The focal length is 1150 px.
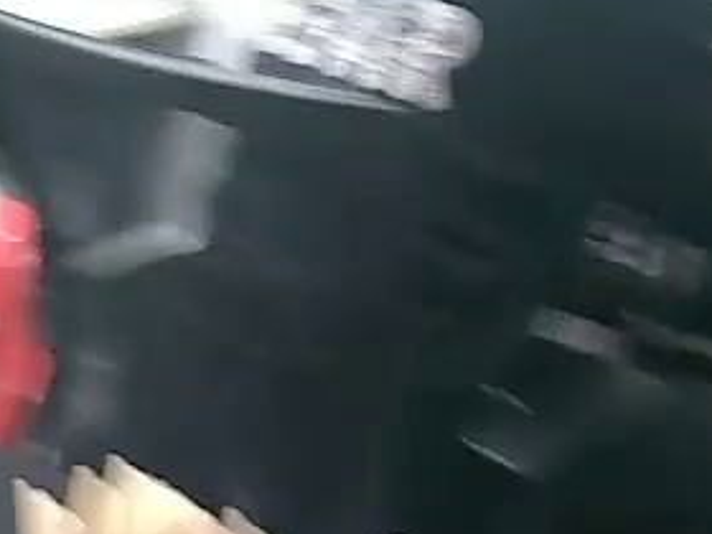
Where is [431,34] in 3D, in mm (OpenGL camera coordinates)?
(50, 157, -811)

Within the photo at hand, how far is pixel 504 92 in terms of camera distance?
2.680 feet

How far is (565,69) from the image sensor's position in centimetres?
82.3

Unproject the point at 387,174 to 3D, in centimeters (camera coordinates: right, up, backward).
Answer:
(2.2, 6.5, -82.4)

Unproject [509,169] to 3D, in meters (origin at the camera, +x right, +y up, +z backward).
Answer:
(0.107, 0.068, -0.836)

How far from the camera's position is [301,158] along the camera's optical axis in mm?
830

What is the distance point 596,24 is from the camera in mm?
819

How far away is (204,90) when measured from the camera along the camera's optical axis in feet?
2.758

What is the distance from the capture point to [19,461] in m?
0.626

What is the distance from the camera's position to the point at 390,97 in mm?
822

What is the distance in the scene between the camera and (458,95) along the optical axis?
813mm

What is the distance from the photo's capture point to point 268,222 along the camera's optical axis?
85.6 cm
